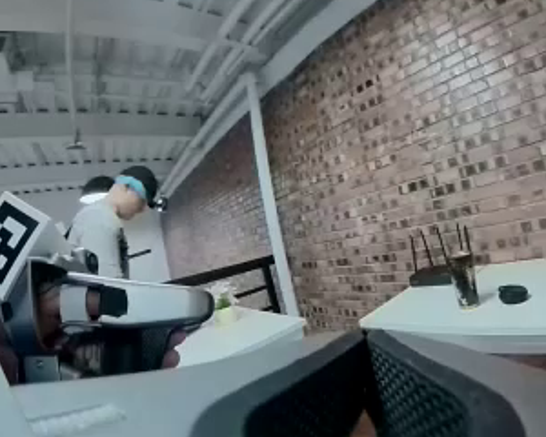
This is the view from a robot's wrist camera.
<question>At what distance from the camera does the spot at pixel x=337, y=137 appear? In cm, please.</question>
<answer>166.9 cm.</answer>
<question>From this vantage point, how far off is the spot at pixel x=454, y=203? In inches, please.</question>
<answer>42.0 in.</answer>
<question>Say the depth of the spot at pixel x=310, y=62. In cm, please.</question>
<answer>181.2 cm.</answer>
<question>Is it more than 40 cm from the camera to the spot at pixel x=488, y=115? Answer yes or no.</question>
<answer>Yes.</answer>
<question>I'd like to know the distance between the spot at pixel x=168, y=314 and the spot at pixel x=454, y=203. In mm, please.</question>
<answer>1246 mm.</answer>
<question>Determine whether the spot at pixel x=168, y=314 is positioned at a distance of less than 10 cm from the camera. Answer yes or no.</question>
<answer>No.</answer>
